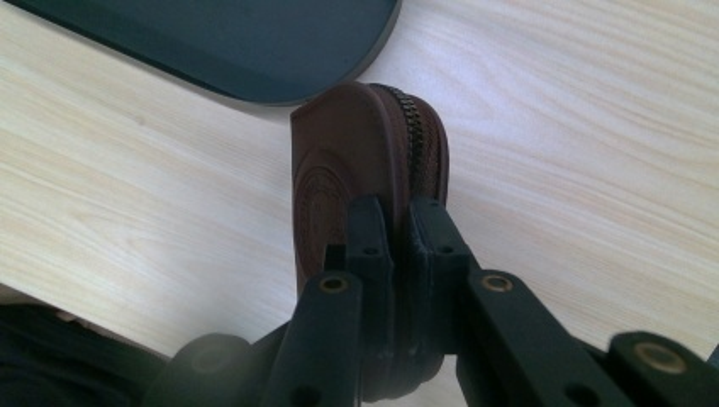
**Question:** Is the distance from the camera to pixel (221, 345) smaller than the distance from the camera to pixel (619, 39)? Answer yes or no.
**Answer:** Yes.

**Question:** Find the distance between pixel (507, 277) and pixel (265, 131). I need it in inches.
**Answer:** Approximately 7 in.

**Question:** So how far away from us is pixel (265, 131) in this picture? I need it in inches.
**Answer:** Approximately 9 in.

**Question:** Check whether pixel (243, 236) lies at a greater depth than pixel (507, 277). Answer yes or no.
**Answer:** Yes.

**Question:** Quick check: how far is pixel (619, 39) from pixel (221, 345)? I need it in inches.
**Answer:** Approximately 10 in.

**Question:** Along the viewing direction, how far away is pixel (707, 122)? I need it in inches.
**Answer:** Approximately 8 in.

**Question:** is pixel (638, 267) closer than 6.3 in to the camera
Answer yes or no.
**Answer:** No.

**Question:** How far apart, point to point, are pixel (707, 122) and pixel (638, 267)? I need it in inches.
**Answer:** Approximately 4 in.

